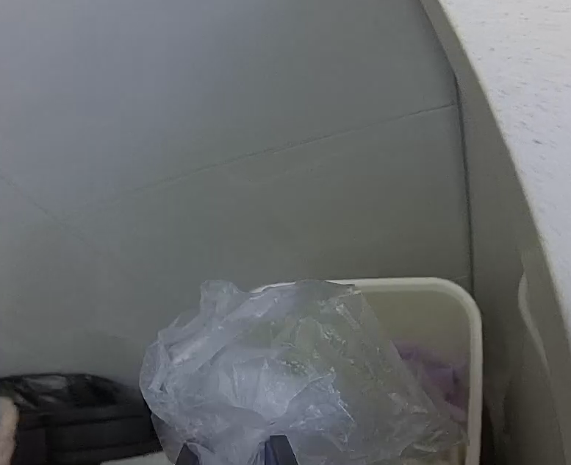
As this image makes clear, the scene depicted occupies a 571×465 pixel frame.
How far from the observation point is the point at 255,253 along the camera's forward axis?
519 millimetres

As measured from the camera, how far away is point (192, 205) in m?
0.448

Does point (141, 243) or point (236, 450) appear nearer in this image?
point (236, 450)

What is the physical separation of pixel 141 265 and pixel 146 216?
0.085m

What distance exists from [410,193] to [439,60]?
0.465 feet

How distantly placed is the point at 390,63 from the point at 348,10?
5.1 cm

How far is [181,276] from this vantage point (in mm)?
542

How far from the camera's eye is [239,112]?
36.4 cm

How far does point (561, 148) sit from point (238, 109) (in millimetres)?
242

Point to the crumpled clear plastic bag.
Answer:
[282,377]

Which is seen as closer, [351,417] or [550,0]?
[351,417]

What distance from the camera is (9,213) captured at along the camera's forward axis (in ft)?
1.392

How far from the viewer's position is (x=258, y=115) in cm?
36.9

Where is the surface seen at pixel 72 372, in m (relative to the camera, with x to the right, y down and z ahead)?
(-0.314, 0.201, 0.748)

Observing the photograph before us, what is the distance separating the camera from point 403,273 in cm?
56.9

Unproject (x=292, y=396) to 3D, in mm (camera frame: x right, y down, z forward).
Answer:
(2, 42, 136)

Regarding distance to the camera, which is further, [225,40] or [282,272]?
[282,272]

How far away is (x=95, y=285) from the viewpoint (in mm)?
544
